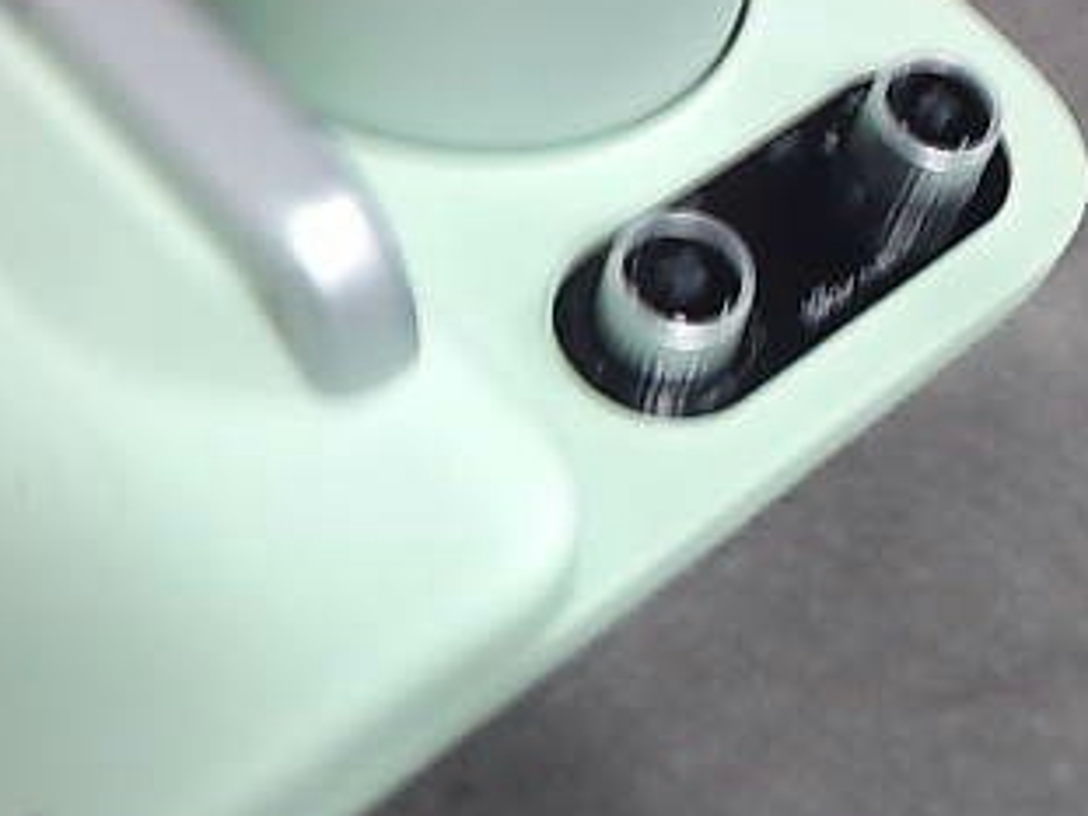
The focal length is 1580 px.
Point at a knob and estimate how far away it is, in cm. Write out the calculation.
Position in the image: (925, 127)
Opposite edges: (867, 251), (959, 66)
Size in the image = sqrt((959 - 867)^2 + (251 - 66)^2) = 207 px
Actual size ≈ 5.1 cm
Depth = focal length * actual size / size in the image = 1580 * 5.1 / 207 = 38.9 cm
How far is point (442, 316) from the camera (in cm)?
31.4
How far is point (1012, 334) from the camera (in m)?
0.444
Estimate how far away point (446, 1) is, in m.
0.323
